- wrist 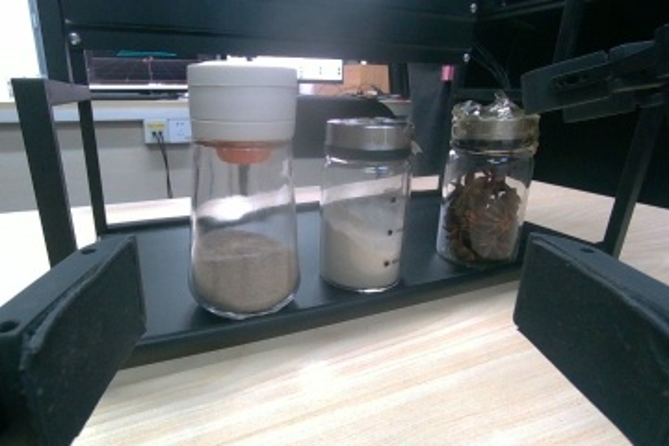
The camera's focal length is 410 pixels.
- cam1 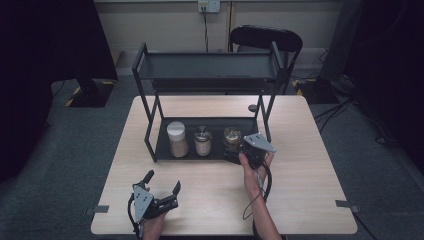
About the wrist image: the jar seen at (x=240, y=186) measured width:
0.06 meters.
